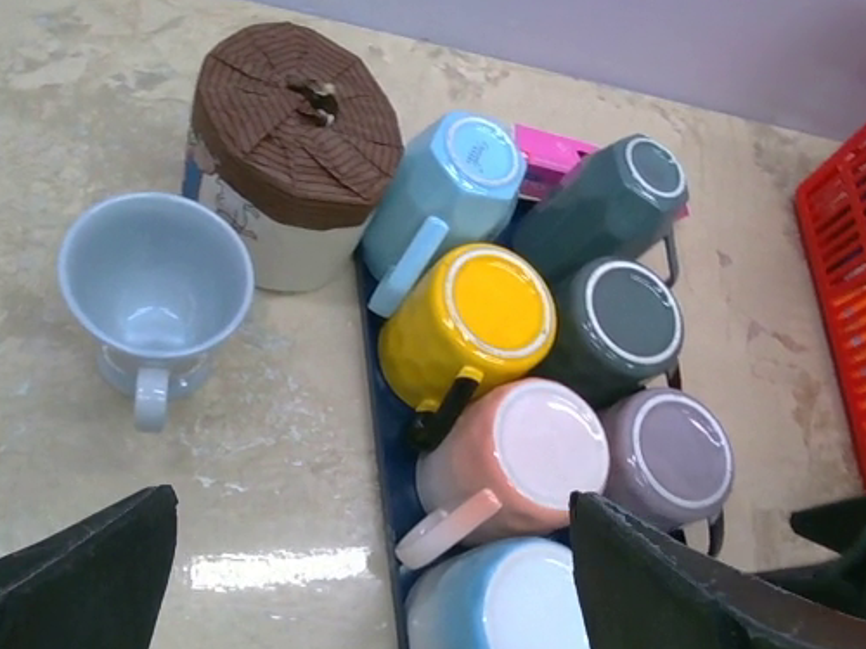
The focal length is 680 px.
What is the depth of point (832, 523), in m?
0.378
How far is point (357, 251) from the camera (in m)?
0.462
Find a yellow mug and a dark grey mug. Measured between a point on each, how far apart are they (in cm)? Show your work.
Yellow mug: at (471, 329), depth ≈ 37.4 cm
Dark grey mug: at (617, 203), depth ≈ 42.9 cm
Gap in the image plane ≈ 13.0 cm
Depth gap = 42.9 - 37.4 = 5.5 cm
Straight-line distance = √(gap in the image plane² + depth gap²) = √(13.0² + 5.5²) = 14.1 cm
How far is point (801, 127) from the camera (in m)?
0.725
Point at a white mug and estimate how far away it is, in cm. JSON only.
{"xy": [156, 274], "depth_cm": 35.1}
